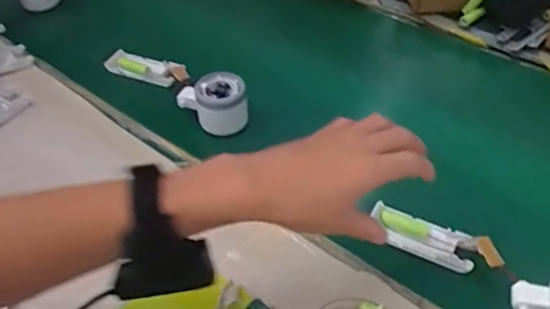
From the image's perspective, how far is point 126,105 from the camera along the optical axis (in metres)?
0.817

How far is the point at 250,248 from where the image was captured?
0.549m

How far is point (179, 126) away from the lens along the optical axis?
32.85 inches

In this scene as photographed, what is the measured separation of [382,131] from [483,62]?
43.9cm

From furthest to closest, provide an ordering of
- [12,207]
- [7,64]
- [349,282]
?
[7,64] → [349,282] → [12,207]

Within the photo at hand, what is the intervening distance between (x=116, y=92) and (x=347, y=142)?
492 mm

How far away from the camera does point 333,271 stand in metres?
0.524

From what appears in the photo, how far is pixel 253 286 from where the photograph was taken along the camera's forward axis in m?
0.524

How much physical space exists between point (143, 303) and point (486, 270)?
0.309 meters

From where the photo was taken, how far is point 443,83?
83.2cm

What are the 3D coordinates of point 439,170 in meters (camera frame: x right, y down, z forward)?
(0.246, 0.025, 0.855)

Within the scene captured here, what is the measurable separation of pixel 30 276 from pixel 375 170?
0.786 ft

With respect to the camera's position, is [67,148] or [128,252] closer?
[128,252]

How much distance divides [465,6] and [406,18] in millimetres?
84

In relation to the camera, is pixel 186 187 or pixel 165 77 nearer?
pixel 186 187

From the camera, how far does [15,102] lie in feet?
2.306

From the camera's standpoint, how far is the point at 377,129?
420 mm

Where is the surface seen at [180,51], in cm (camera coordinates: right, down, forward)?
(-19.6, -21.4, 118.6)

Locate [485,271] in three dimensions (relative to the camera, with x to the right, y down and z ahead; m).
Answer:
(0.192, 0.107, 0.523)

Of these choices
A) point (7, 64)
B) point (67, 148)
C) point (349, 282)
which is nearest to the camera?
point (349, 282)

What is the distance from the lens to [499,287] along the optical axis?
1.706 ft

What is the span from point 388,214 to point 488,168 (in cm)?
30.7

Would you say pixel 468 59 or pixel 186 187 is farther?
pixel 468 59
